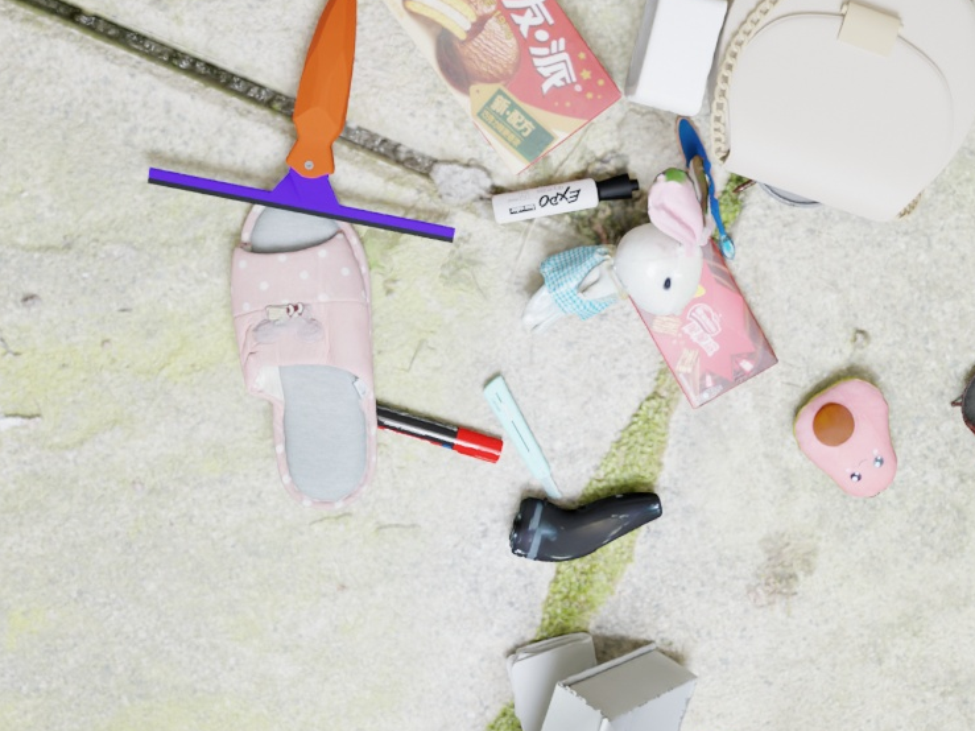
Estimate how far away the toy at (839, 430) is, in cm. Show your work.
Edges: (853, 377), (853, 496)
Actual size across the line of sight ≈ 10.8 cm
Size in pixels = 496 − 377 = 119 px
Focal length ≈ 1210 px
Distance from the camera = focal length × actual size / size in pixels = 1210 × 10.8 / 119 = 109.8 cm
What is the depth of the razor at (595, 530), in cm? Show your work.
Edges: (512, 521), (661, 515)
Actual size across the line of sight ≈ 13.3 cm
Size in pixels = √((661 − 512)² + (521 − 515)²) = 149 px
Distance from the camera = focal length × actual size / size in pixels = 1210 × 13.3 / 149 = 108.0 cm
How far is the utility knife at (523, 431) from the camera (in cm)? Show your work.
Edges: (490, 378), (553, 498)
Actual size across the line of sight ≈ 12.2 cm
Size in pixels = √((553 − 490)² + (498 − 378)²) = 136 px
Distance from the camera = focal length × actual size / size in pixels = 1210 × 12.2 / 136 = 108.5 cm
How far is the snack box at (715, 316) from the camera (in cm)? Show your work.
Edges: (704, 247), (770, 367)
Actual size across the line of sight ≈ 12.1 cm
Size in pixels = √((770 − 704)² + (367 − 247)²) = 137 px
Distance from the camera = focal length × actual size / size in pixels = 1210 × 12.1 / 137 = 106.9 cm
